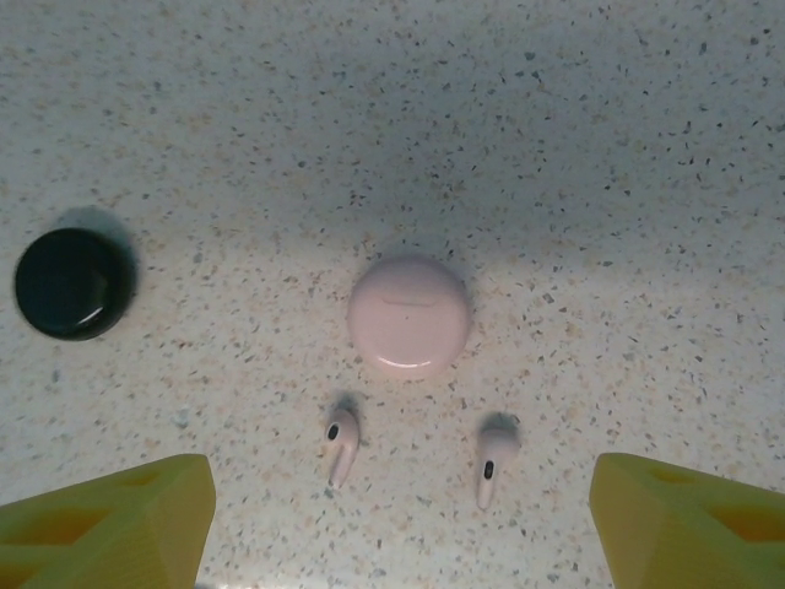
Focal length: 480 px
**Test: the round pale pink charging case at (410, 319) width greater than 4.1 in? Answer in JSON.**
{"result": false}

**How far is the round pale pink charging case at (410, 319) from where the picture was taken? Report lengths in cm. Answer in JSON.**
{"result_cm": 18.6}

